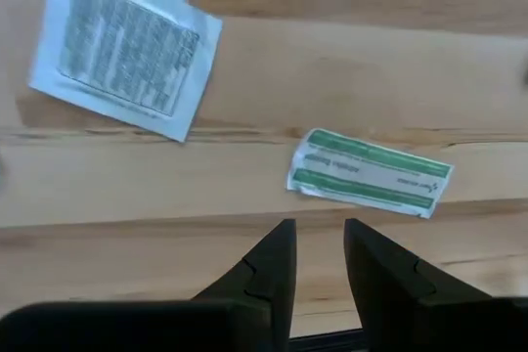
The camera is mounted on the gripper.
1. The green-striped packet — how wide is it in reality? Tell me briefly.
To grasp the green-striped packet, the gripper must open about 3.3 cm.
2. So how far away from us is the green-striped packet in this picture? Tell me briefly.
The camera sees the green-striped packet at a depth of 16.0 cm.
